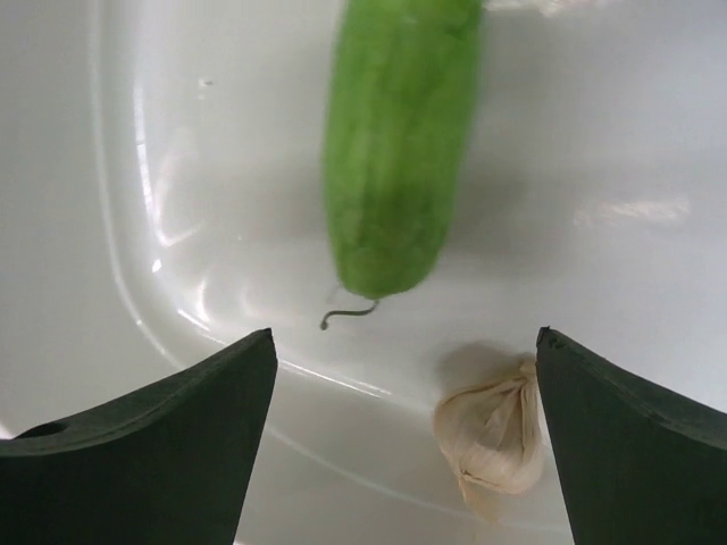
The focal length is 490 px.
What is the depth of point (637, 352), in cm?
20.2
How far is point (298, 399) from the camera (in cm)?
23.0
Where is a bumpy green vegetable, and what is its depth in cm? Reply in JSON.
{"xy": [408, 40], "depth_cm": 14.0}
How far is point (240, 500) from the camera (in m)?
0.119
